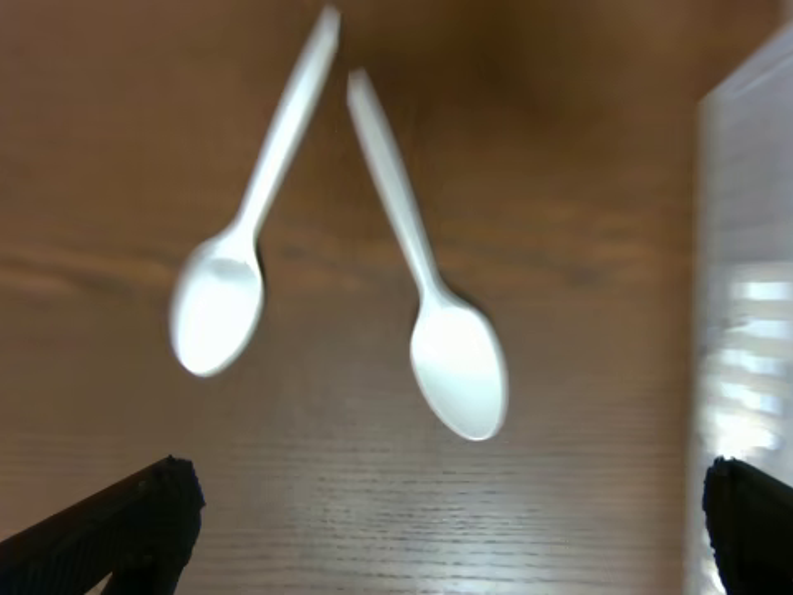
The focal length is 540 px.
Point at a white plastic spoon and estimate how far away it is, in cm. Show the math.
Position in the image: (455, 349)
Endpoints: (349, 89), (488, 437)
Apparent size = sqrt((488 - 349)^2 + (437 - 89)^2) = 375 px
Real size: about 17.0 cm
Depth = focal length * real size / apparent size = 540 * 17.0 / 375 = 24.5 cm
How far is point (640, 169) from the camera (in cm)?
24.5
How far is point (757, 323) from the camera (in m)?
0.249
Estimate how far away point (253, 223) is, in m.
0.238
